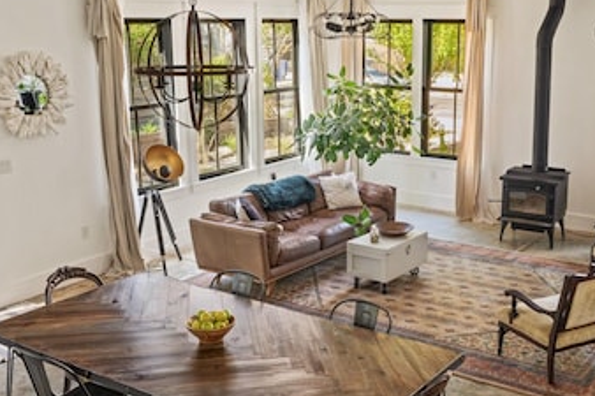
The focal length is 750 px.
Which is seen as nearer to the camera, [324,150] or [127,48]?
[127,48]

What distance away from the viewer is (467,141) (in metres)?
9.27

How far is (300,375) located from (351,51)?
22.7 ft

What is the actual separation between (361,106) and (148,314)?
17.2 feet

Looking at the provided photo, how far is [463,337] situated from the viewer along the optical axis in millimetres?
5887

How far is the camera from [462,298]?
22.0 feet

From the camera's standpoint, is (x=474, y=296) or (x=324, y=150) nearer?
(x=474, y=296)

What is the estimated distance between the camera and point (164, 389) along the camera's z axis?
3.76 meters

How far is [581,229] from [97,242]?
549 centimetres

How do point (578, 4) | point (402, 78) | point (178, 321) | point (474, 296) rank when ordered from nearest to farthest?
point (178, 321) → point (474, 296) → point (578, 4) → point (402, 78)

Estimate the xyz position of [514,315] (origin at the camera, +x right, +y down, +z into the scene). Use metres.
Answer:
(1.61, 0.87, 5.43)

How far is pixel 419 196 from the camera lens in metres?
10.1

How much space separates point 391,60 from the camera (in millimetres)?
9913

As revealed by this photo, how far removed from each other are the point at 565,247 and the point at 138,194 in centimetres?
465

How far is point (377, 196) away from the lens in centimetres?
832

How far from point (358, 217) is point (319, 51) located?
296cm

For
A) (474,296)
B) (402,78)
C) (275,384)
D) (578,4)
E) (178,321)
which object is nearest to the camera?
(275,384)

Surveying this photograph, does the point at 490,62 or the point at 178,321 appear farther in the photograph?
the point at 490,62

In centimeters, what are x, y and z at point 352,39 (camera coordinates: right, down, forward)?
(75, -213, 1001)

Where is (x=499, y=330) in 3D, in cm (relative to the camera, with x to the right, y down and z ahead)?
(155, 102, 565)

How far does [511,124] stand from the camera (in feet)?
29.9

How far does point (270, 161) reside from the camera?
31.5 ft

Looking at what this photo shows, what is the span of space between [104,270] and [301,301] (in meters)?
2.12
